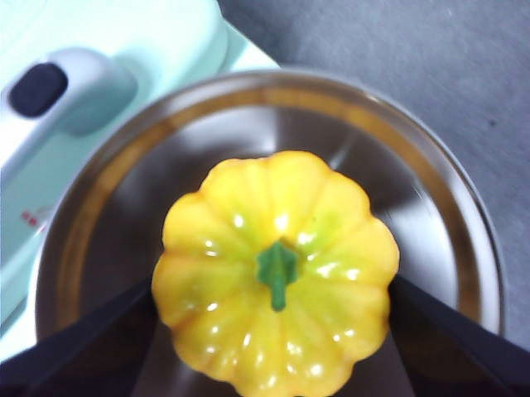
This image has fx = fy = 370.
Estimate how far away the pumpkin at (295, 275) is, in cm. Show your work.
True span ≈ 6.9 cm
Opposite edges: (162, 255), (387, 290)
Apparent span = √((387 - 162)² + (290 - 255)²) = 228 px
Depth = focal length · true span / apparent span = 370 · 6.9 / 228 = 11.2 cm
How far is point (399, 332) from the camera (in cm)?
10.8
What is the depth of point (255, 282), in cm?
10.9
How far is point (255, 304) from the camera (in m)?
0.11
